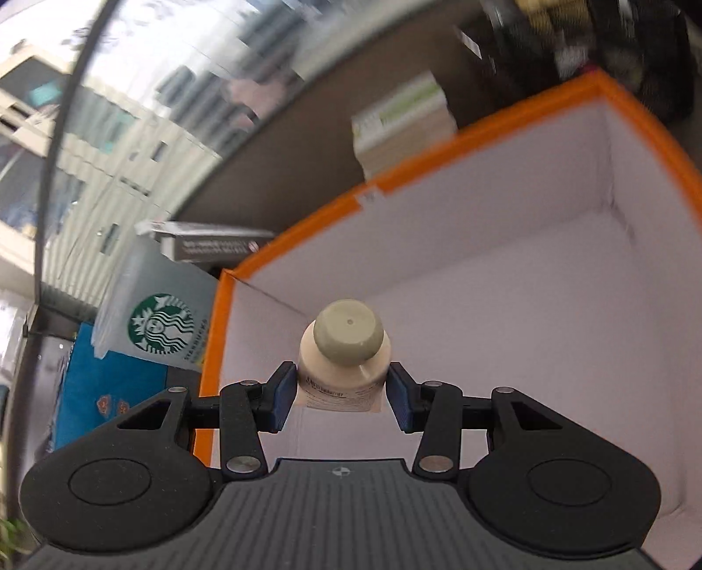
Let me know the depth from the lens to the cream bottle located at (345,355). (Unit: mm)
That's 110 mm.
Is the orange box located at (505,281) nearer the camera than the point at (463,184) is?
No.
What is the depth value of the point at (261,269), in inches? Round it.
Maybe 10 in.
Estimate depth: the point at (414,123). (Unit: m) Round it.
0.24 m from the camera.
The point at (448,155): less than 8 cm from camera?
No.
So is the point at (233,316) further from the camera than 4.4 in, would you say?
Yes.
